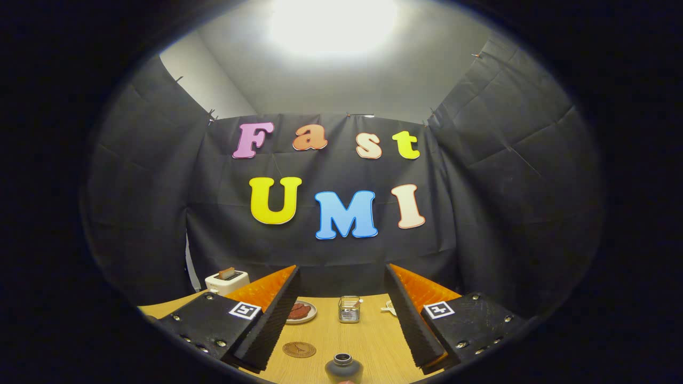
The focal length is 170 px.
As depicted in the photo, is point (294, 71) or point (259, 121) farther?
point (294, 71)

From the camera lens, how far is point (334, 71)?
1.93m

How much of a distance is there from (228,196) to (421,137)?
133.5 centimetres

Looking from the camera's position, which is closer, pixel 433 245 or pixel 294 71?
pixel 433 245

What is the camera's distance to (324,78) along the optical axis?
2086 millimetres

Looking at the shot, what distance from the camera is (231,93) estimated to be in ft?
6.66

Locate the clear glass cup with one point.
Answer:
(350,310)

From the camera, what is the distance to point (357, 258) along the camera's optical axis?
0.84 m

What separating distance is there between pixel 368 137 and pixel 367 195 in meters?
0.45

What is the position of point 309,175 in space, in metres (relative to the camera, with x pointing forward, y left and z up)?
(0.976, 0.201, 0.153)

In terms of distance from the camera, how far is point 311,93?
2394mm

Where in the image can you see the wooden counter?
(373,341)

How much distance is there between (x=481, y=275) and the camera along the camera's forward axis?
1.804ft

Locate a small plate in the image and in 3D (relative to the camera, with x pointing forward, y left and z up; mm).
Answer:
[311,315], at (485, 118, -478)

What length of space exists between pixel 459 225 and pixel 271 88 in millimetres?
3409

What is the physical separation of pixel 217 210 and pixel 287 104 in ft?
8.99

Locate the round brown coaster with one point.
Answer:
[300,349]

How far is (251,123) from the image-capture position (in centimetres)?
107.4

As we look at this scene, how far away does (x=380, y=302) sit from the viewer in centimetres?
61.4

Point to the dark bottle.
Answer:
(343, 368)

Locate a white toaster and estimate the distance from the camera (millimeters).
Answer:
(227,281), 485 millimeters

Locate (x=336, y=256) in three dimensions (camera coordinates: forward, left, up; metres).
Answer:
(0.847, 0.041, -0.338)

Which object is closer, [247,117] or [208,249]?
[208,249]
